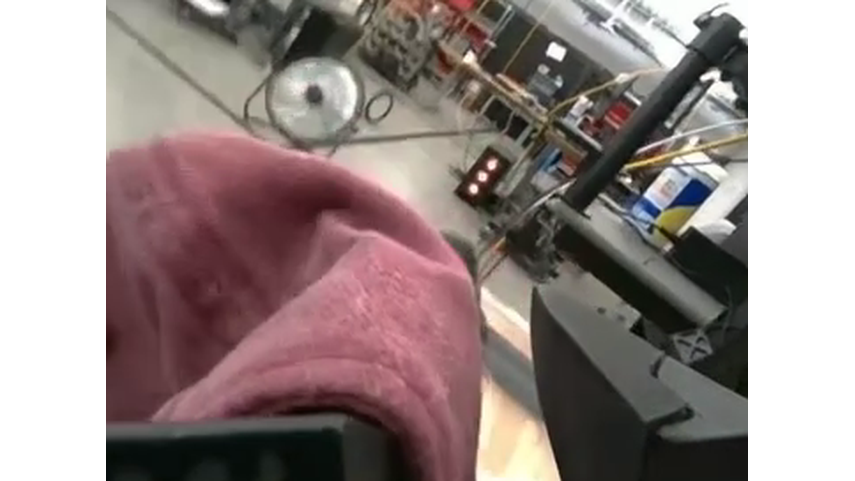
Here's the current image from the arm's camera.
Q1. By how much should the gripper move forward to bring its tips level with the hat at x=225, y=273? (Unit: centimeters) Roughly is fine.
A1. 3

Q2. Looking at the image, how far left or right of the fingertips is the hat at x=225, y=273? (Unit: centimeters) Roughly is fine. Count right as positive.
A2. -6

